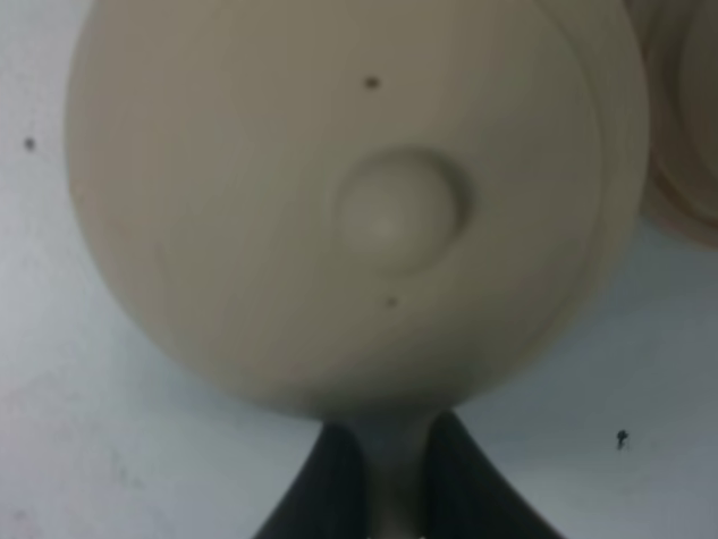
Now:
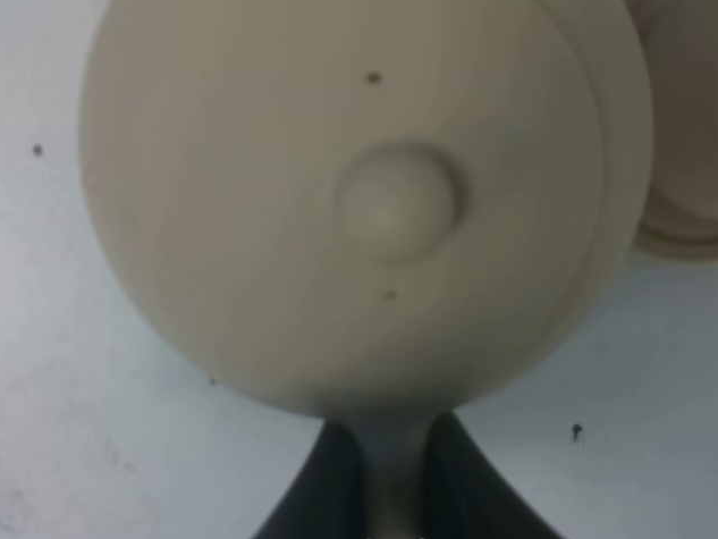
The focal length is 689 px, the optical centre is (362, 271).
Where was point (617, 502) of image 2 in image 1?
[665, 512]
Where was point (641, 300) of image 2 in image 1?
[691, 294]
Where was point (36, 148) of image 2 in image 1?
[28, 141]
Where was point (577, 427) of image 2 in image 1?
[623, 433]
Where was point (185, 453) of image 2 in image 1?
[198, 467]
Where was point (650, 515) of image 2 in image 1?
[700, 525]
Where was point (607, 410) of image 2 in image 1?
[654, 414]
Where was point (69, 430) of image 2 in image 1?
[74, 445]
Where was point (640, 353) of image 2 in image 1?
[689, 352]
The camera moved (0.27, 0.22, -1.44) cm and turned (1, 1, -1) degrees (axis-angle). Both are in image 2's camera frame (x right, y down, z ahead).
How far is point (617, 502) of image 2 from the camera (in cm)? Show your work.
Same point in image 1: (665, 512)
Lens distortion: small
Corrected for the turn = (665, 512) rotated by (-1, -1, 1) degrees = (648, 529)
Shift in x = 648 - 617 = 31 px
Pixels from centre = 648 - 362 = 286 px
Depth = (focal length × move right - pixels from centre × move ahead) / shift = (689 × 0.27 - 286 × (-1.44)) / 31 = (186.03 - (-411.84)) / 31 = 597.87 / 31 = 19.3 cm
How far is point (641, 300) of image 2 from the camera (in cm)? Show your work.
Same point in image 1: (691, 294)
Lens distortion: small
Corrected for the turn = (691, 294) rotated by (-1, -1, 1) degrees = (676, 311)
Shift in x = 676 - 641 = 35 px
Pixels from centre = 676 - 362 = 314 px
Depth = (focal length × move right - pixels from centre × move ahead) / shift = (689 × 0.27 - 314 × (-1.44)) / 35 = (186.03 - (-452.16)) / 35 = 638.19 / 35 = 18.2 cm
